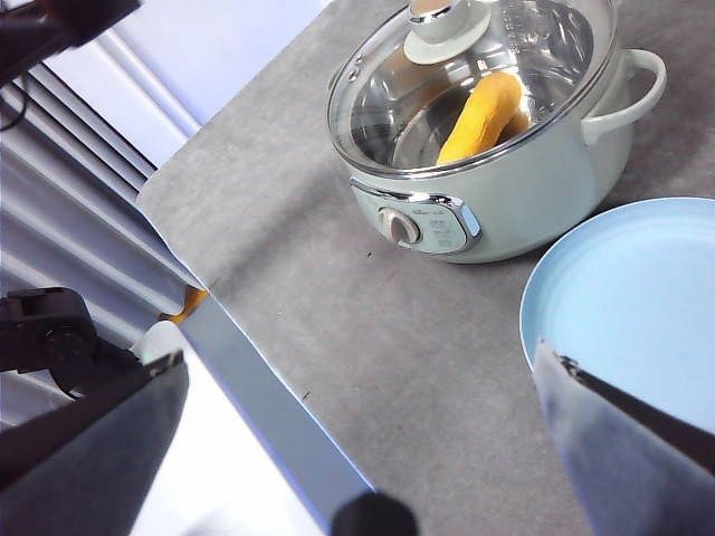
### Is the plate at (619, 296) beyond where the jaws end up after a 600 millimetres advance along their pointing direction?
no

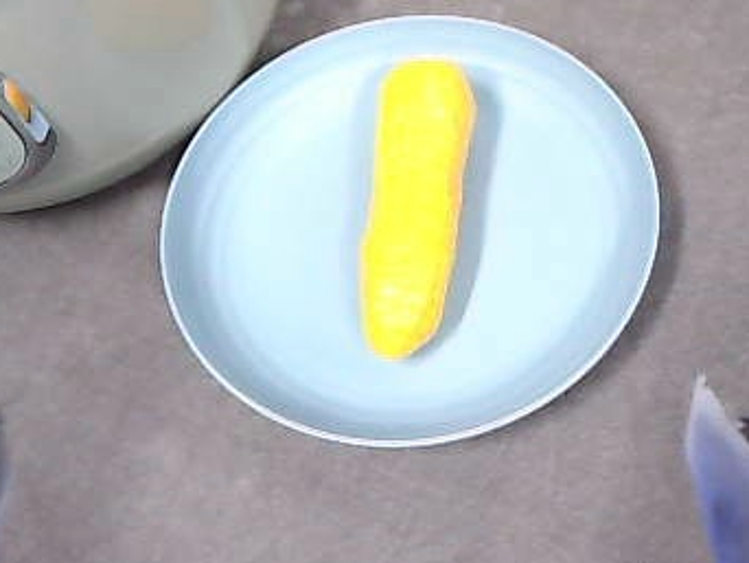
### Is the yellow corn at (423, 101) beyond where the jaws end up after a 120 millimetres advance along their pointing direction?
yes

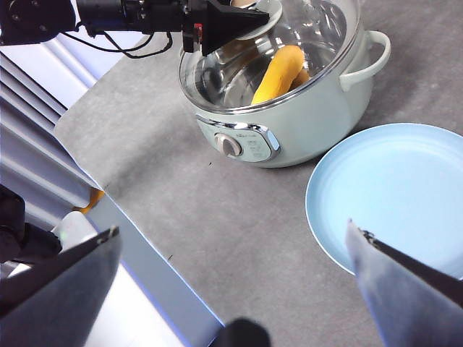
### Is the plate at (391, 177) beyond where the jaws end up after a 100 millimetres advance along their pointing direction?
yes

